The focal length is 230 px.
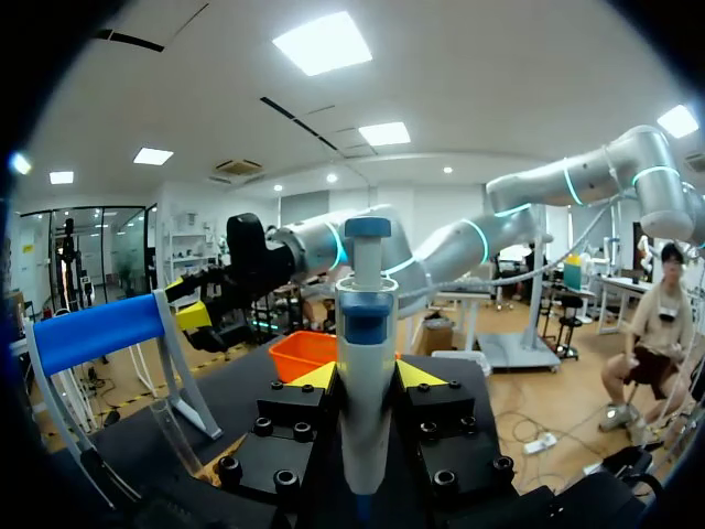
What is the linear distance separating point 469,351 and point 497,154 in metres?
3.115

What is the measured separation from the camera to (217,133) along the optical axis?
7.081 feet

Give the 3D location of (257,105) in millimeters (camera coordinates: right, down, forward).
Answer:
(-1120, -1791, 1781)

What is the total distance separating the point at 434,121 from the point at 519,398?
9.975ft

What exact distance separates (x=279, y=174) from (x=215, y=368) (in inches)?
144.70

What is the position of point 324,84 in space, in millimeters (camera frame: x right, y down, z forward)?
(-368, -1786, 1617)

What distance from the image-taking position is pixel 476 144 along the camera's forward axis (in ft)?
9.324

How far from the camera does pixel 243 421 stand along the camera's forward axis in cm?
35.3

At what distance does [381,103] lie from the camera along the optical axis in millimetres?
2009

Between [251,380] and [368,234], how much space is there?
22.86 inches

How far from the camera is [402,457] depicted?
11.51 inches

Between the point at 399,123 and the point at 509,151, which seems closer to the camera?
the point at 399,123

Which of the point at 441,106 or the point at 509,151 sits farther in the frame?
the point at 509,151

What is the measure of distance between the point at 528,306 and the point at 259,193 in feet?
21.679

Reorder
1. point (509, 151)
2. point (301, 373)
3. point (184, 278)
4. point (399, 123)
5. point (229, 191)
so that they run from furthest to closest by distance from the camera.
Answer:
point (229, 191) > point (509, 151) > point (399, 123) > point (301, 373) > point (184, 278)

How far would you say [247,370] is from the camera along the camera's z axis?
546mm

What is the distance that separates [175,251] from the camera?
3.482 metres

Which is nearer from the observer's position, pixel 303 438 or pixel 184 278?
pixel 303 438

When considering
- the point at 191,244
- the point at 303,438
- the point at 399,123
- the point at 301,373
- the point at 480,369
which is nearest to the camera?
the point at 303,438

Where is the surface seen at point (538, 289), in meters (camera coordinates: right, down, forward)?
(1.680, 0.132, 1.800)

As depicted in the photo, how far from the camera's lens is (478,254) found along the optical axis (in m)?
0.393

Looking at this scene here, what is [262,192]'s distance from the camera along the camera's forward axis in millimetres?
5266

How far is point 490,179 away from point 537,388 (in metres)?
4.273
